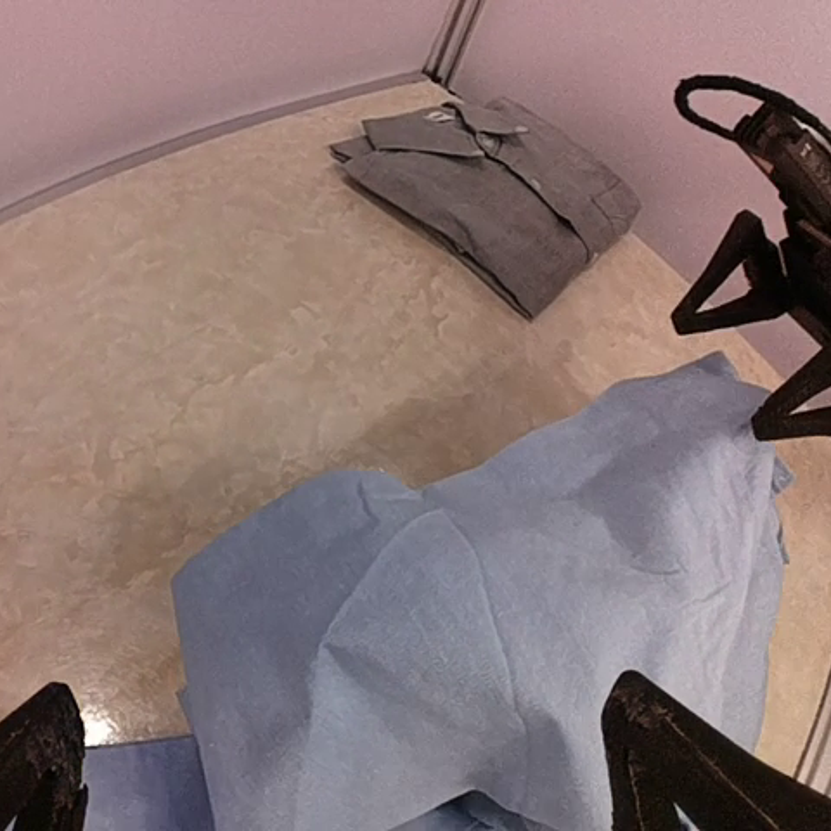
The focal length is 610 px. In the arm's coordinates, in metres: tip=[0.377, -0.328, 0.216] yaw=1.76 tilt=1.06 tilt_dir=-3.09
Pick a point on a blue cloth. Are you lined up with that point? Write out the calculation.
Blue cloth: at (399, 650)
Where the gripper would land if lowered straight down: (270, 745)
Offset right in the image ≈ 0.035 m
Offset up in the image ≈ 0.028 m
Image right, in the arm's axes = (cos(yaw), sin(yaw)) = (cos(1.76), sin(1.76)) = (-0.188, 0.982)
Image up, in the arm's axes = (-sin(yaw), cos(yaw)) = (-0.982, -0.188)
Move = offset right * image right + offset up * image up = 0.035 * (-0.188, 0.982) + 0.028 * (-0.982, -0.188) = (-0.034, 0.029) m
Goal = tip + move = (0.377, -0.328) + (-0.034, 0.029) = (0.343, -0.299) m
Distance to move = sqrt((-0.034)^2 + 0.029^2) = 0.045 m
Lined up (within 0.02 m)? 0.045 >= 0.02, so no
